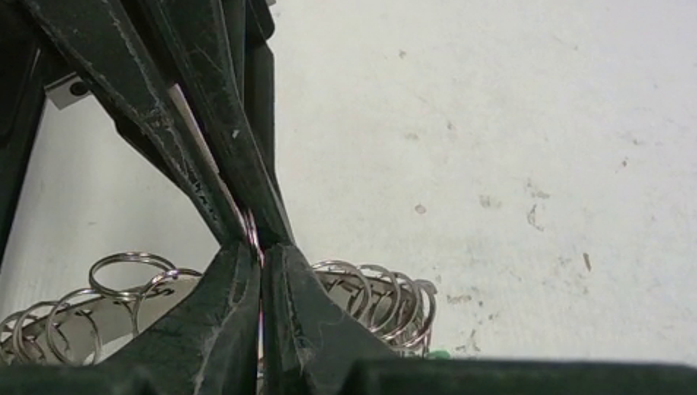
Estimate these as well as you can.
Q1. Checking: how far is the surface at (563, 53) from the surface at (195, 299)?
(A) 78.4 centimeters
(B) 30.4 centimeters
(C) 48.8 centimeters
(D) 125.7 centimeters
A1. C

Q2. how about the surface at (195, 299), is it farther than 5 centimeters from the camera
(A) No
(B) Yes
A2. B

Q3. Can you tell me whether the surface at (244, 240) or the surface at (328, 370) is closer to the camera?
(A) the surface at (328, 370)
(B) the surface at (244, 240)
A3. A

